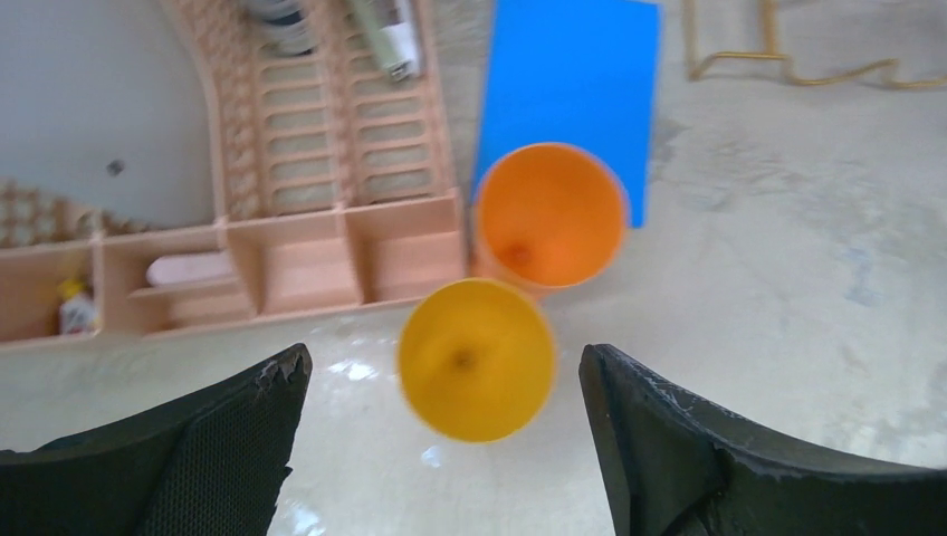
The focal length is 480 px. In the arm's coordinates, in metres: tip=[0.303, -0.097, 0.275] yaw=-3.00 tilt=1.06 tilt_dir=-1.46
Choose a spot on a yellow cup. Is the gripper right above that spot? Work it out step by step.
Yellow cup: pixel (475, 346)
Where the gripper would land: (451, 370)
Error right in the picture: about 0.017 m
Error up in the picture: about 0.017 m
Picture right, in the arm's axes = (cos(yaw), sin(yaw)) = (cos(-3.00), sin(-3.00)) = (-0.990, -0.141)
Picture up, in the arm's axes = (-sin(yaw), cos(yaw)) = (0.141, -0.990)
Move = error right * picture right + error up * picture up = 0.017 * (-0.990, -0.141) + 0.017 * (0.141, -0.990) = (-0.014, -0.019) m
Goal = tip + move = (0.303, -0.097) + (-0.014, -0.019) = (0.289, -0.116) m
Length of the move = sqrt((-0.014)^2 + (-0.019)^2) = 0.024 m
Lined up (within 0.02 m)? 0.024 >= 0.02, so no
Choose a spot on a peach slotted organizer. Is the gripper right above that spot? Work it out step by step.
Peach slotted organizer: pixel (304, 168)
Where the gripper would land: (451, 370)
Error right in the picture: about -0.134 m
Error up in the picture: about 0.177 m
Picture right, in the arm's axes = (cos(yaw), sin(yaw)) = (cos(-3.00), sin(-3.00)) = (-0.990, -0.141)
Picture up, in the arm's axes = (-sin(yaw), cos(yaw)) = (0.141, -0.990)
Move = error right * picture right + error up * picture up = -0.134 * (-0.990, -0.141) + 0.177 * (0.141, -0.990) = (0.158, -0.156) m
Goal = tip + move = (0.303, -0.097) + (0.158, -0.156) = (0.461, -0.253) m
Length of the move = sqrt(0.158^2 + (-0.156)^2) = 0.222 m
Lined up (within 0.02 m)? 0.222 >= 0.02, so no
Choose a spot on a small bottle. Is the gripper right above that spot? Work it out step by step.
Small bottle: pixel (294, 45)
Where the gripper would land: (451, 370)
Error right in the picture: about -0.148 m
Error up in the picture: about 0.287 m
Picture right, in the arm's axes = (cos(yaw), sin(yaw)) = (cos(-3.00), sin(-3.00)) = (-0.990, -0.141)
Picture up, in the arm's axes = (-sin(yaw), cos(yaw)) = (0.141, -0.990)
Move = error right * picture right + error up * picture up = -0.148 * (-0.990, -0.141) + 0.287 * (0.141, -0.990) = (0.187, -0.263) m
Goal = tip + move = (0.303, -0.097) + (0.187, -0.263) = (0.490, -0.360) m
Length of the move = sqrt(0.187^2 + (-0.263)^2) = 0.323 m
Lined up (within 0.02 m)? 0.323 >= 0.02, so no
